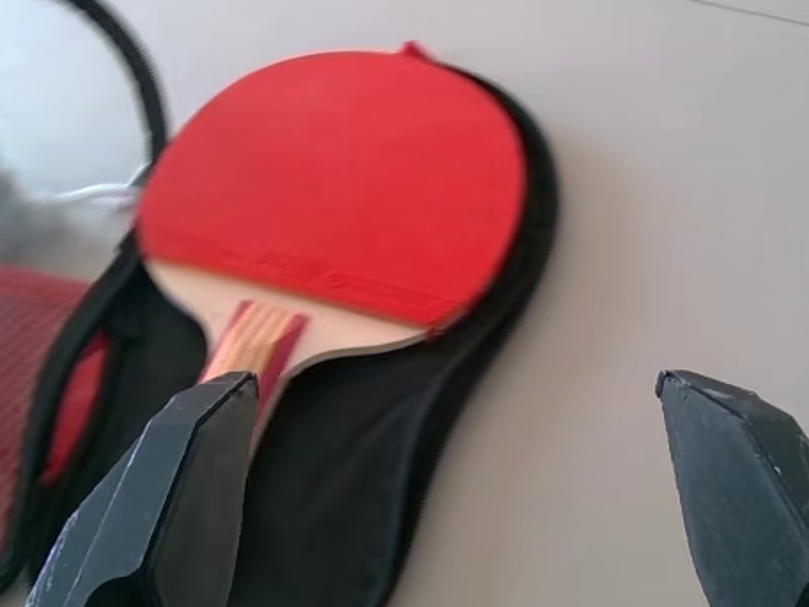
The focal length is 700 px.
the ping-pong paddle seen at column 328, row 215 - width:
16.2 cm
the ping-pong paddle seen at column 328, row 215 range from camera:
28.1 cm
